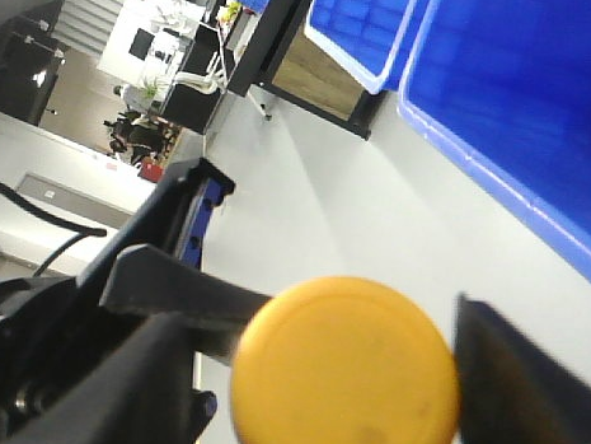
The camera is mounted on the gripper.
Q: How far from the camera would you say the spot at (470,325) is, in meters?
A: 0.110 meters
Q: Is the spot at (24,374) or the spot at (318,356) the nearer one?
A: the spot at (318,356)
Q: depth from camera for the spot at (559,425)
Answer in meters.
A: 0.079 meters
